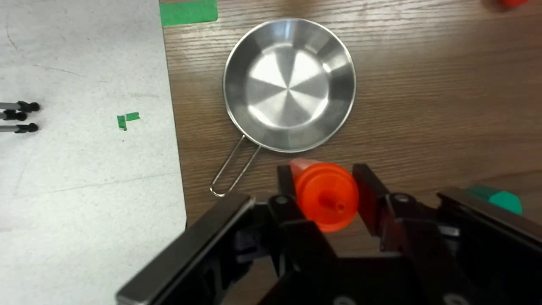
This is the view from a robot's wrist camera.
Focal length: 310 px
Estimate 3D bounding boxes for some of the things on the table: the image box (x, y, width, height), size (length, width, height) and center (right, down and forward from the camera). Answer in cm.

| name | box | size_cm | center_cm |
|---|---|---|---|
| metal bowl with handle | [210, 18, 146, 179] | [18.7, 13.4, 2.3] | [-0.3, -5.7, 33.4] |

